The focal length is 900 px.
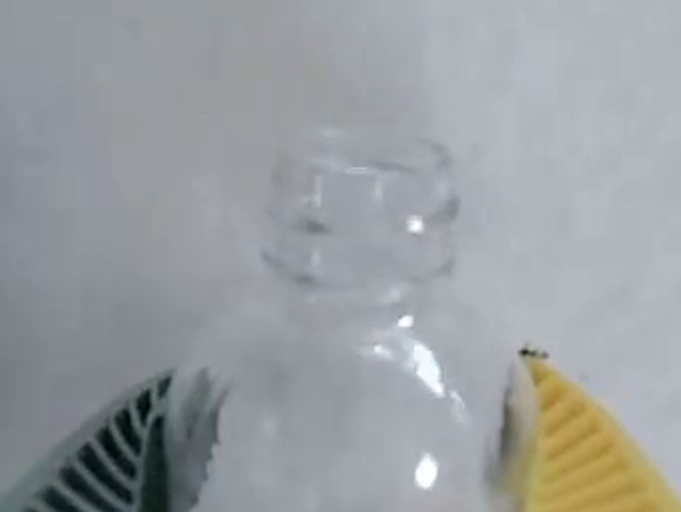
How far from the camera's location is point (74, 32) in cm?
16.1

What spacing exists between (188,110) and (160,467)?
0.212ft

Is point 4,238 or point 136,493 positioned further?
point 4,238

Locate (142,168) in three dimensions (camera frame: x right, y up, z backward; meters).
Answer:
(-0.036, 0.016, -0.162)

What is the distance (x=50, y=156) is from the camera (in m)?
0.162

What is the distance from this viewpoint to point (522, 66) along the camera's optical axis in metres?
0.160

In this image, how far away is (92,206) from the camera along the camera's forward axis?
163mm

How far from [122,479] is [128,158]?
6.4 cm

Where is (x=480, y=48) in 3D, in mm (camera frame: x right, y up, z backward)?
(25, 37, -160)

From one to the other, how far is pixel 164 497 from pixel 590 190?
0.089m

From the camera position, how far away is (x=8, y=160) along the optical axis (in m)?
0.163

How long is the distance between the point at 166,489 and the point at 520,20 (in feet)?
0.324

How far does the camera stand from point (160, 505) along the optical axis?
12.6 cm

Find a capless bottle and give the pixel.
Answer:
[361,210]

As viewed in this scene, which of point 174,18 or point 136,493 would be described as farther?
point 174,18

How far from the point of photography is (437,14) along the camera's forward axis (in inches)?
6.28

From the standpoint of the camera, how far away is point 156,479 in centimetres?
12.7
